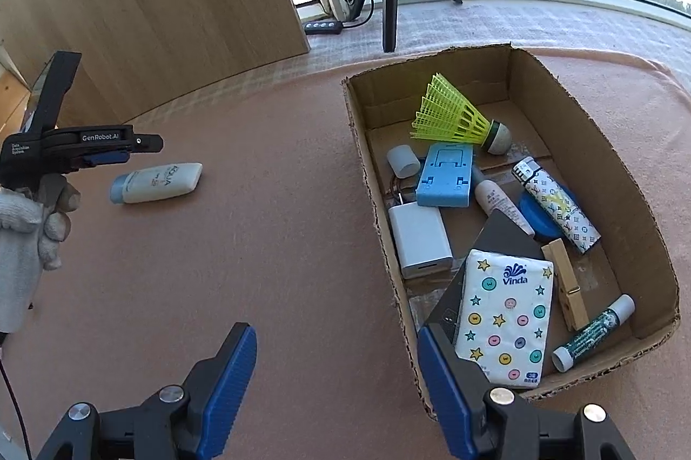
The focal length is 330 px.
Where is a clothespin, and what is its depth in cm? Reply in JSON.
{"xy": [566, 282], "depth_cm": 17.1}
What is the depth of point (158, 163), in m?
0.39
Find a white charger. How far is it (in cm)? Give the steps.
Position in the image: (420, 239)
Endpoints: (412, 202), (429, 275)
Span in the image = sqrt((429 - 412)**2 + (275 - 202)**2) = 75 px
Physical span ~ 5.1 cm
Distance from the camera = focal length * physical span / span in the image = 330 * 5.1 / 75 = 22.4 cm
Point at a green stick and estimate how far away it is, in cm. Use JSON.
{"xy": [593, 333], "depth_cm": 15.4}
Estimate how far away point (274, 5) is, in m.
0.35
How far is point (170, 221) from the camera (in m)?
0.33
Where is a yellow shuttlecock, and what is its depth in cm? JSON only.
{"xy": [458, 120], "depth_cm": 22.9}
